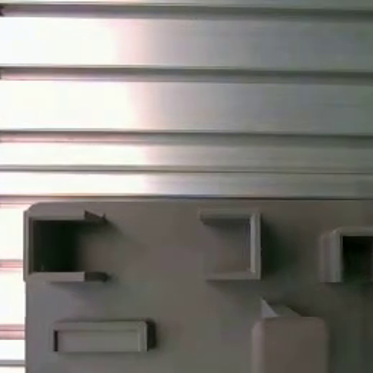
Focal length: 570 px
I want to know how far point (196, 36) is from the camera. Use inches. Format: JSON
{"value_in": 14.5}
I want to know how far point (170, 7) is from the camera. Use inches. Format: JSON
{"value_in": 14.7}
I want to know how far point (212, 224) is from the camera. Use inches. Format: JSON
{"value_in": 13.2}
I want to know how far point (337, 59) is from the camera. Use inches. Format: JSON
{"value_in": 14.1}
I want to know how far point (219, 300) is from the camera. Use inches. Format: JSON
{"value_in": 13.2}
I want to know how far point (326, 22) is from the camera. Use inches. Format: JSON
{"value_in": 14.2}
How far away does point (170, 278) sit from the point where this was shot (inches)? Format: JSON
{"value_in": 13.5}
